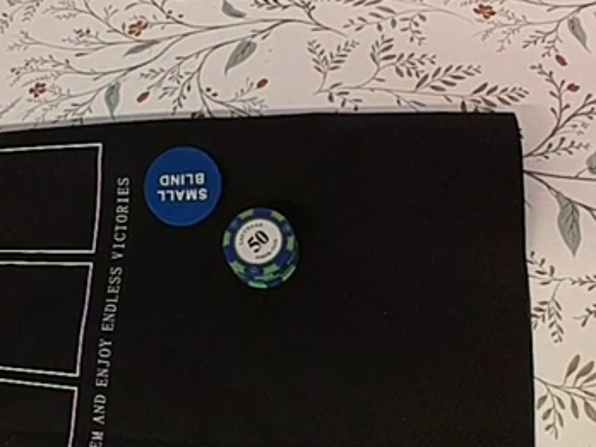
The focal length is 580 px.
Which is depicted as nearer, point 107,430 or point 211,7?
point 107,430

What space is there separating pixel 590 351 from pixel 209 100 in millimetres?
285

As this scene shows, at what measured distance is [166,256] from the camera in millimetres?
340

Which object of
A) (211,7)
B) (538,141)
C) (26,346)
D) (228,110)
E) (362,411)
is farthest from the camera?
(211,7)

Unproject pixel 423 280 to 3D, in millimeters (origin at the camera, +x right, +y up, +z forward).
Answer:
(70, -31, 318)

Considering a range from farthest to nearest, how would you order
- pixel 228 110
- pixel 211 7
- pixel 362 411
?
1. pixel 211 7
2. pixel 228 110
3. pixel 362 411

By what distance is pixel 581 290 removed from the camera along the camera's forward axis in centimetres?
30.9

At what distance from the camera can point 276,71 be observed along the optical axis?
38.7cm

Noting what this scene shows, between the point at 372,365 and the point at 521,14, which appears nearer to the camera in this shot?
the point at 372,365

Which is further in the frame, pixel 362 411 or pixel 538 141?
pixel 538 141

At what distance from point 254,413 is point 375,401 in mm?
65

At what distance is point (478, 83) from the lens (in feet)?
1.207

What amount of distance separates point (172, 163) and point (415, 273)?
0.158 m

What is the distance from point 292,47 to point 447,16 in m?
0.114

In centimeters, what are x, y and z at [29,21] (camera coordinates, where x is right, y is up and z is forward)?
(-22.5, 17.5, 44.0)

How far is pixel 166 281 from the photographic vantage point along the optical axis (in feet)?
1.094

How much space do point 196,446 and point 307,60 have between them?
256 mm

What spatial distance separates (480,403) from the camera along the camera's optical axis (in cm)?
29.0

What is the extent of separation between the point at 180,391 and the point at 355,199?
5.80 inches

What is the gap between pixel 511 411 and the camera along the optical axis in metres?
0.287

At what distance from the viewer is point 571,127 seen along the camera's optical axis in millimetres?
349

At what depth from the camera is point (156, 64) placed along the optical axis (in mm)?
402

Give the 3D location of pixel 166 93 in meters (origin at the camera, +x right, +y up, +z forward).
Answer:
(-0.090, 0.091, 0.390)
